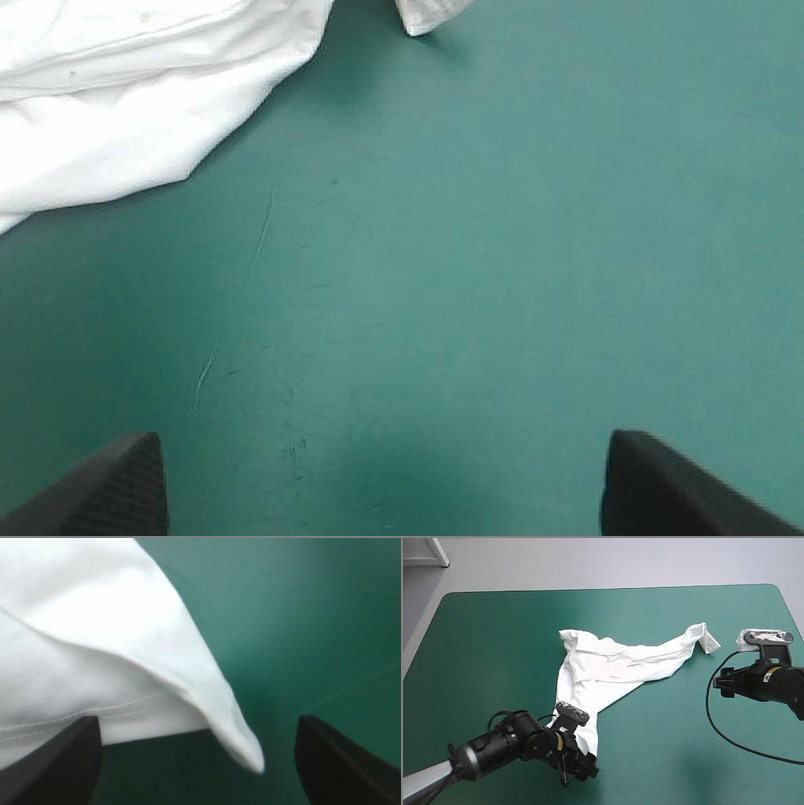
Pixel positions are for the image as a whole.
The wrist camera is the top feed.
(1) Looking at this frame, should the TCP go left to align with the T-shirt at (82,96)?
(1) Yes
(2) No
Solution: 1
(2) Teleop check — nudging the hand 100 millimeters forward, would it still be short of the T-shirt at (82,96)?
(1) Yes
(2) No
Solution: 1
